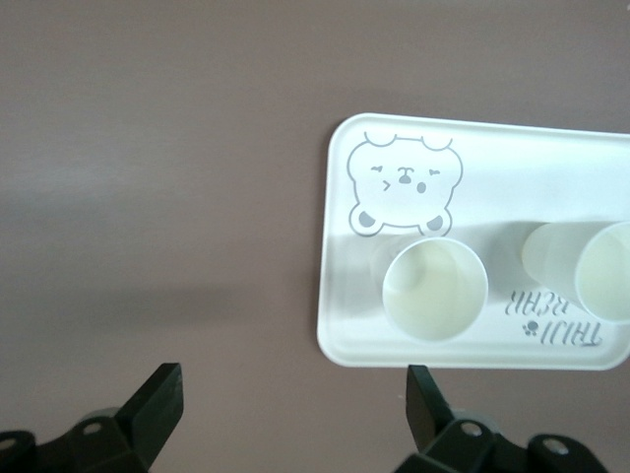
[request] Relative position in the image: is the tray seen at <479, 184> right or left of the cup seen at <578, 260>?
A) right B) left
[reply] B)
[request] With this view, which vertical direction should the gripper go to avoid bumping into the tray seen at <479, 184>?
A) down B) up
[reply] A)
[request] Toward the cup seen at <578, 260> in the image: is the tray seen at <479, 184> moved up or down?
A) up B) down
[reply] B)
